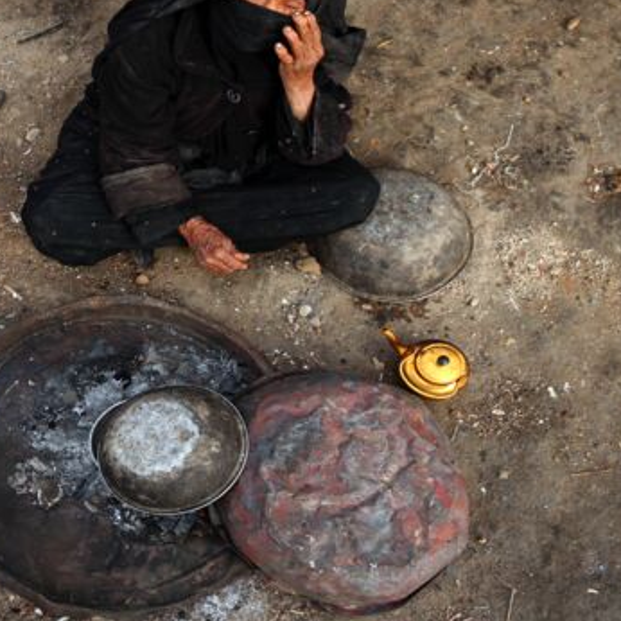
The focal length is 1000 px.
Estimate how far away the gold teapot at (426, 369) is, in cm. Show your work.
Opposite edges: (382, 330), (464, 387)
True size ≈ 34.0 cm
Size in pixels = √((464 - 382)² + (387 - 330)²) = 100 px
Distance = focal length · true size / size in pixels = 1000 · 34.0 / 100 = 340.0 cm
